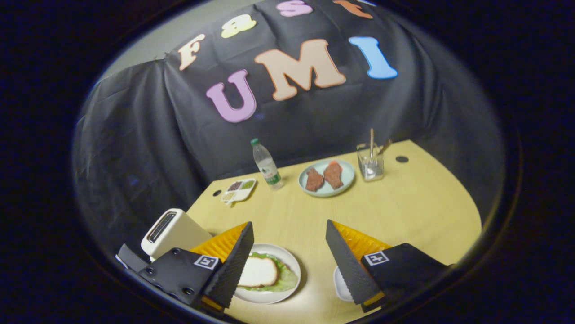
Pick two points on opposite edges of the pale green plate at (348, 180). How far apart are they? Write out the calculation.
True size ≈ 21.1 cm
Edge pixels: (300, 188), (354, 168)
Size in pixels = sqrt((354 - 300)^2 + (188 - 168)^2) = 58 px
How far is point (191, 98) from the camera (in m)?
0.688
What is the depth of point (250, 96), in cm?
66.2
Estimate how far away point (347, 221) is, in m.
0.335
